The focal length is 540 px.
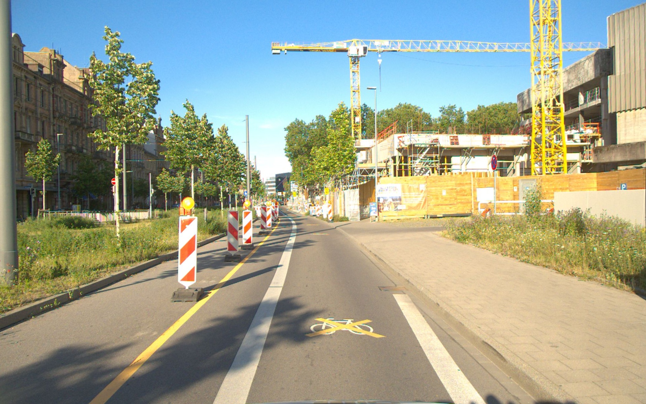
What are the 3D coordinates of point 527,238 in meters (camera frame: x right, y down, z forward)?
(5.09, 0.97, 13.91)

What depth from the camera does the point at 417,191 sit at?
36.3 m

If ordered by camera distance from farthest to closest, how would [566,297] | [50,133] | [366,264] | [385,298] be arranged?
[50,133], [366,264], [385,298], [566,297]

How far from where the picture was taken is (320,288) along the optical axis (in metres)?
10.0

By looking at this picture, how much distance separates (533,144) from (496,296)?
169 feet

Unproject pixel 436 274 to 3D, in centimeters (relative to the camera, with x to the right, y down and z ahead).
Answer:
(213, 142, 1066)

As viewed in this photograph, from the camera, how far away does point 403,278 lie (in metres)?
10.7

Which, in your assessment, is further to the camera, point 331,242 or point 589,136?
point 589,136

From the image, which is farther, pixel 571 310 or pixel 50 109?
pixel 50 109

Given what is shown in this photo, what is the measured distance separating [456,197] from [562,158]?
63.7 ft

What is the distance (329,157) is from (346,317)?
1400 inches

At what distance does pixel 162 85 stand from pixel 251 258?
5.31 m

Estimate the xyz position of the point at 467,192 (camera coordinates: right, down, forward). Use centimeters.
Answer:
(934, -43, 3636)

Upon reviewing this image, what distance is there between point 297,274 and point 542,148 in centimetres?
4372

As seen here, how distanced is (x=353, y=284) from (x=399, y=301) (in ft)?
6.43

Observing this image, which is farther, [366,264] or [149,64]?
[149,64]

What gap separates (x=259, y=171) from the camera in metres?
69.2

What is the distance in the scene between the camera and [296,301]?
8.79 m

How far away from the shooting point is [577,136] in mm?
56375

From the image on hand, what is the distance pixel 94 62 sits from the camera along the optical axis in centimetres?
1523

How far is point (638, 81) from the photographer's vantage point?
4913 cm

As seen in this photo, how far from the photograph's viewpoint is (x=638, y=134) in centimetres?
4936

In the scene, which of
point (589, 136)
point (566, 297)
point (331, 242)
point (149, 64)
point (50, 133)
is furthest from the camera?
point (50, 133)
